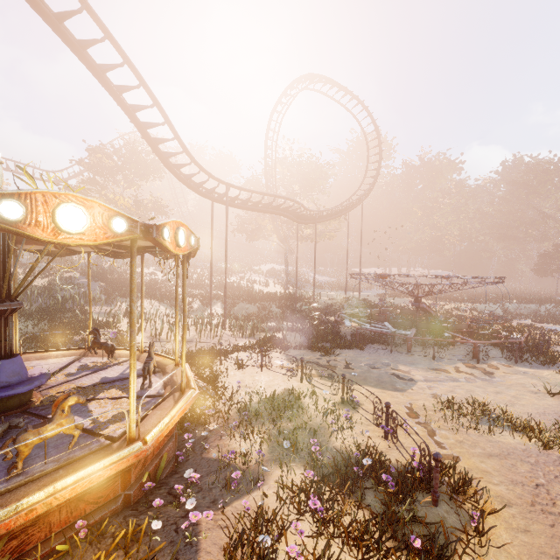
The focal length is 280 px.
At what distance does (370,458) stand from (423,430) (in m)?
2.66

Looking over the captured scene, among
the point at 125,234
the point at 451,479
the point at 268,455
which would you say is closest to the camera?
the point at 125,234

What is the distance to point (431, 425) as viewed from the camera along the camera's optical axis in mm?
7910

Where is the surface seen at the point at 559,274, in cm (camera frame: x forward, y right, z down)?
(4650, 4643, -94)

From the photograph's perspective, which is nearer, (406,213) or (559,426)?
(559,426)

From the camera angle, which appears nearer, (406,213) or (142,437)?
(142,437)

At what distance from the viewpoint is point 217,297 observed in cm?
2812

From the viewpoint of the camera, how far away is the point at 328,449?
679 centimetres

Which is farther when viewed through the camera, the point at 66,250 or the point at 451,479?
the point at 66,250

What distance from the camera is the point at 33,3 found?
9180mm

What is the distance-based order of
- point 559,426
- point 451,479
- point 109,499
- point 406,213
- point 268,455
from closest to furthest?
point 109,499 → point 451,479 → point 268,455 → point 559,426 → point 406,213

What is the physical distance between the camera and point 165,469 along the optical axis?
6133 mm

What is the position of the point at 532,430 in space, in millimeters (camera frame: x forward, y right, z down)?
(7566, 6822, 4079)

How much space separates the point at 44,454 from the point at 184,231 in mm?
4296

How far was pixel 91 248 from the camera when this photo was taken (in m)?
7.78

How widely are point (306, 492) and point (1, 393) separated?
6084 millimetres

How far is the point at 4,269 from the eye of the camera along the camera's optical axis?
582 centimetres

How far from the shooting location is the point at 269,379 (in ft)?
36.2

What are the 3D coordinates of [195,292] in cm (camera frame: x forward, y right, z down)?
(3172, -957, 144)

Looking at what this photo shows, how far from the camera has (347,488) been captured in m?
5.25

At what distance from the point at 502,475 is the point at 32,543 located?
27.6 feet

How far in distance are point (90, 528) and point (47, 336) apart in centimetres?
1313

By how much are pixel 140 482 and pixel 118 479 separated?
25.7 inches
